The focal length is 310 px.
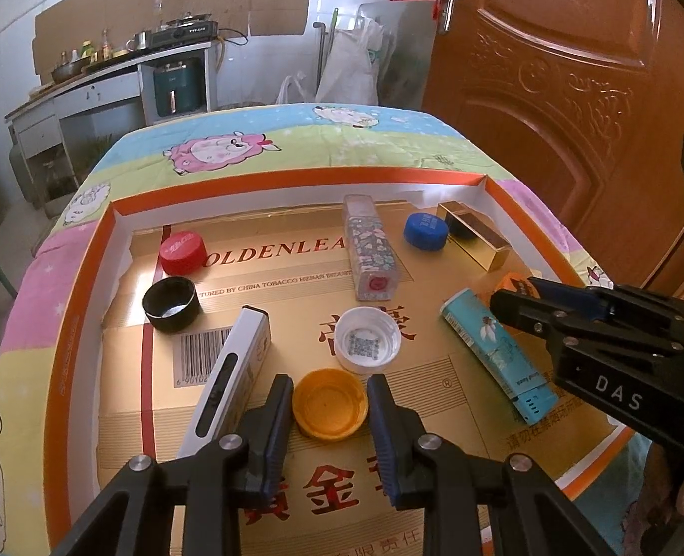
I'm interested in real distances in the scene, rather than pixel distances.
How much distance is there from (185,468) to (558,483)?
0.547 feet

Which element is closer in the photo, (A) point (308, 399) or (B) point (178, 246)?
(A) point (308, 399)

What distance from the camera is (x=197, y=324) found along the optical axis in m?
0.14

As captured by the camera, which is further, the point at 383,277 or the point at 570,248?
the point at 570,248

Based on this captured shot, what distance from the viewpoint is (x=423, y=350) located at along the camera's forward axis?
0.14 meters

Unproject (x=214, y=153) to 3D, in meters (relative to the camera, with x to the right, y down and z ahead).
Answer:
(-0.134, -0.135, 0.287)

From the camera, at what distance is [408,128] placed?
400mm

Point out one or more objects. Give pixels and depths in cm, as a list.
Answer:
- yellow cap (331,411): 11.5 cm
- orange-rimmed tray (86,315): 11.8 cm

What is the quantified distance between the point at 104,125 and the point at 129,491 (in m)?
1.98

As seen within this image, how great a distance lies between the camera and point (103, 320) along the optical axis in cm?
13.3

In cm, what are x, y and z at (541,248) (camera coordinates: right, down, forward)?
(14.8, -2.5, 19.2)

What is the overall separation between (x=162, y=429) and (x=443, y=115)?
0.96m

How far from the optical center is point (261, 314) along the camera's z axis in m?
0.12

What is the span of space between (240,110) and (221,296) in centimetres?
37.3

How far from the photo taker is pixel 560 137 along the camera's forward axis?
453 mm

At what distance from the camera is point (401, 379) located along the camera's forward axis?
13.4cm

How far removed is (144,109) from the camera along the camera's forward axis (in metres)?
1.08

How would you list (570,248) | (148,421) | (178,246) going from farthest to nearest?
(570,248)
(178,246)
(148,421)
